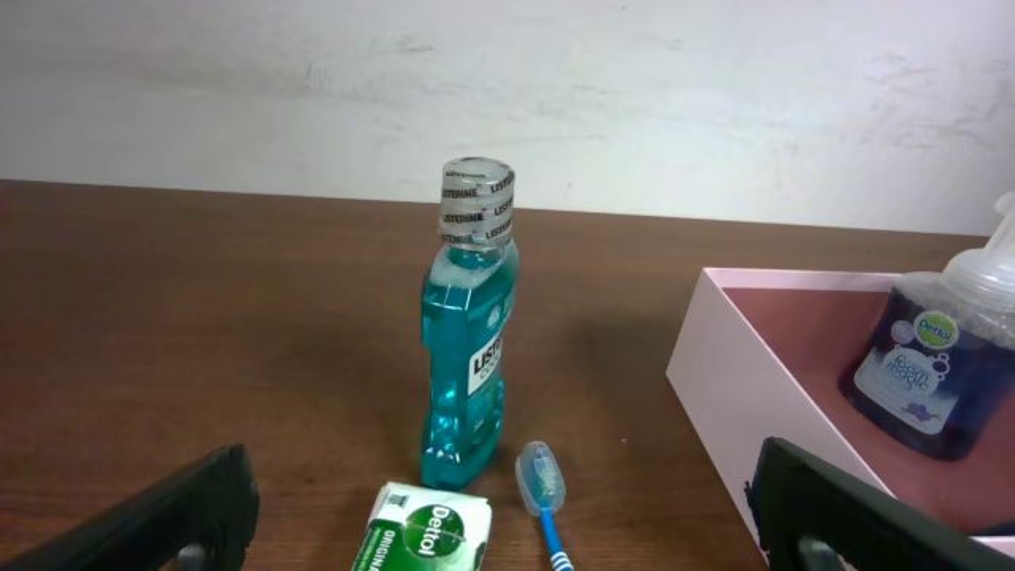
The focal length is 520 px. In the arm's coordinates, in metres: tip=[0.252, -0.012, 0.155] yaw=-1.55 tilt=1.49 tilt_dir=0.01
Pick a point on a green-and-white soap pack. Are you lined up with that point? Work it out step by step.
Green-and-white soap pack: pixel (428, 525)
Going straight down, the gripper lands: below the image
Gap right in the image ≈ -0.021 m
Gap up in the image ≈ 0.077 m
Image right, in the arm's axes = (cos(yaw), sin(yaw)) = (cos(-1.55), sin(-1.55)) = (0.021, -1.000)
Image up, in the arm's axes = (-sin(yaw), cos(yaw)) = (1.000, 0.021)
Move = gap right · image right + gap up · image up = -0.021 · (0.021, -1.000) + 0.077 · (1.000, 0.021) = (0.077, 0.023) m
New position = tip + move = (0.252, -0.012) + (0.077, 0.023) = (0.329, 0.011) m
Distance to move = √(0.077² + 0.023²) = 0.080 m
Lined up (within 0.02 m)? 0.080 ≥ 0.02, so no
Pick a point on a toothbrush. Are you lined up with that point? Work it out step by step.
Toothbrush: pixel (536, 470)
Going straight down, the gripper lands: below the image
Gap right in the image ≈ 0.031 m
Gap up in the image ≈ 0.122 m
Image right, in the arm's axes = (cos(yaw), sin(yaw)) = (cos(-1.55), sin(-1.55)) = (0.021, -1.000)
Image up, in the arm's axes = (-sin(yaw), cos(yaw)) = (1.000, 0.021)
Move = gap right · image right + gap up · image up = 0.031 · (0.021, -1.000) + 0.122 · (1.000, 0.021) = (0.123, -0.028) m
New position = tip + move = (0.252, -0.012) + (0.123, -0.028) = (0.375, -0.040) m
Distance to move = √(0.123² + (-0.028)²) = 0.126 m
Lined up (within 0.02 m)? 0.126 ≥ 0.02, so no
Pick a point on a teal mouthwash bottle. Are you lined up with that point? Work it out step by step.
Teal mouthwash bottle: pixel (473, 270)
Going straight down, the gripper lands: below the image
Gap right in the image ≈ -0.011 m
Gap up in the image ≈ 0.131 m
Image right, in the arm's axes = (cos(yaw), sin(yaw)) = (cos(-1.55), sin(-1.55)) = (0.021, -1.000)
Image up, in the arm's axes = (-sin(yaw), cos(yaw)) = (1.000, 0.021)
Move = gap right · image right + gap up · image up = -0.011 · (0.021, -1.000) + 0.131 · (1.000, 0.021) = (0.131, 0.014) m
New position = tip + move = (0.252, -0.012) + (0.131, 0.014) = (0.383, 0.002) m
Distance to move = √(0.131² + 0.014²) = 0.132 m
Lined up (within 0.02 m)? 0.132 ≥ 0.02, so no
